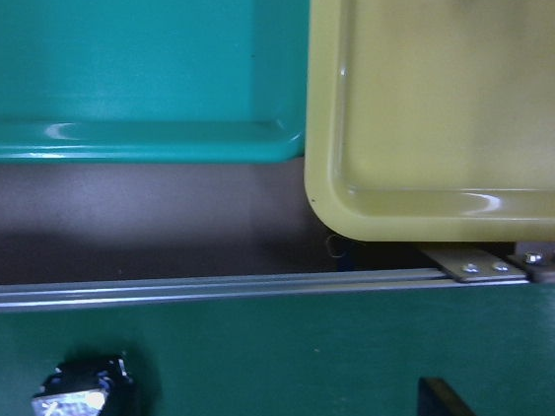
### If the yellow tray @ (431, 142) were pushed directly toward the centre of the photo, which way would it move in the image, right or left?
Left

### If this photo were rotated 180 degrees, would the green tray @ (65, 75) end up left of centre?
No

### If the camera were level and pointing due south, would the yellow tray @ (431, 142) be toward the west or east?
West

